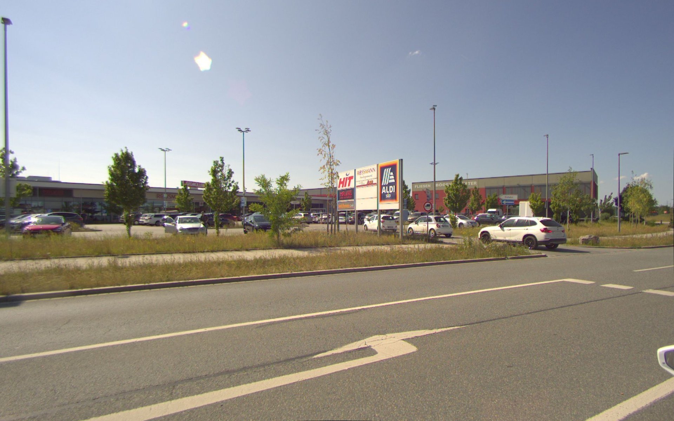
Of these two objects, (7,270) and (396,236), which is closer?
(7,270)

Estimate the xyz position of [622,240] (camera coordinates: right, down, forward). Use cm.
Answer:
(1579, 148, 1928)

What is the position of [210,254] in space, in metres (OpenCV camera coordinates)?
(-4.45, 1.39, 11.92)

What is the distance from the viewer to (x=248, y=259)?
10.9 meters

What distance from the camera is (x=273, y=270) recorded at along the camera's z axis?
9143 millimetres

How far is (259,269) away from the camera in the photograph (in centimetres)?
934

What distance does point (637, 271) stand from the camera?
9268 mm

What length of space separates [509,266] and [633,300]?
4.44m

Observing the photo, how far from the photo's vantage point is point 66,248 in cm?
1208

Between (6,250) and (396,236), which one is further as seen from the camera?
(396,236)

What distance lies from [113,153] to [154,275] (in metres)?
13.4

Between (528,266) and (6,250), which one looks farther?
(6,250)

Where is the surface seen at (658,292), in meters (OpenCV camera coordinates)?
(6.20, 1.49, 6.72)

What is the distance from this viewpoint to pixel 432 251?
1286 centimetres

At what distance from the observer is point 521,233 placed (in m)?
17.4

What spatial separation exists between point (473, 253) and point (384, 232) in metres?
9.78

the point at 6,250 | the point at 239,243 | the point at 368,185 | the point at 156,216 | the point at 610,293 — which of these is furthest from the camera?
the point at 156,216

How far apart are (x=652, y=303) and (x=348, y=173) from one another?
20.1m

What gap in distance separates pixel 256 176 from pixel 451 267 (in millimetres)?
9104

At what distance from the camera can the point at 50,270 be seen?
26.5 feet

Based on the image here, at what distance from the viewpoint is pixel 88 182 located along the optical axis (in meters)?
57.1

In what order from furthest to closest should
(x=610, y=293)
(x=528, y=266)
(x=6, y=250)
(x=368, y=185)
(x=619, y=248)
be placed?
(x=368, y=185), (x=619, y=248), (x=6, y=250), (x=528, y=266), (x=610, y=293)

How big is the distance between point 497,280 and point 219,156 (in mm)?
17822
